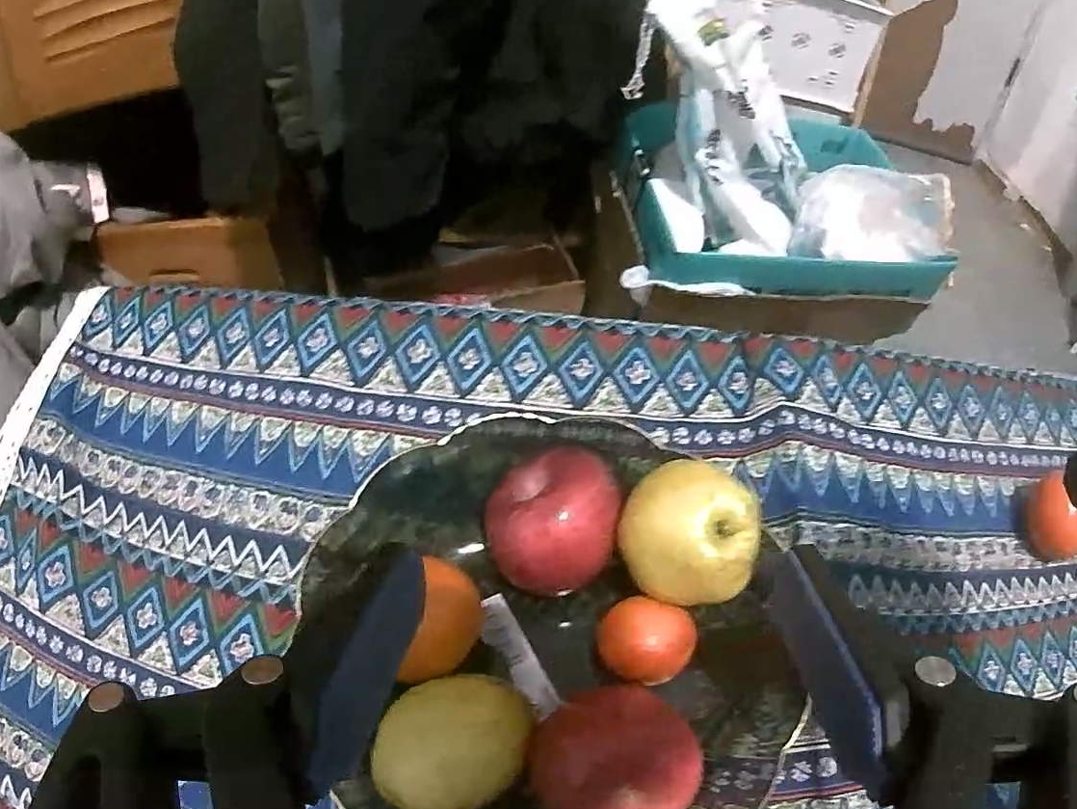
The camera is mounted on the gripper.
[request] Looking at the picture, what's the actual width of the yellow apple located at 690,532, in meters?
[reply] 0.065 meters
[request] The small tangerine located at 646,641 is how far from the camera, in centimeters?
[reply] 25.6 centimeters
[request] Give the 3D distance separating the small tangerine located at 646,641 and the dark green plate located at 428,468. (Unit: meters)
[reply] 0.148 meters
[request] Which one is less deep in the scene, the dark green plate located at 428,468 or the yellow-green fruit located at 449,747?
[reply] The yellow-green fruit
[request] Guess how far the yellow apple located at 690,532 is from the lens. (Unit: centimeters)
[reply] 24.1 centimeters
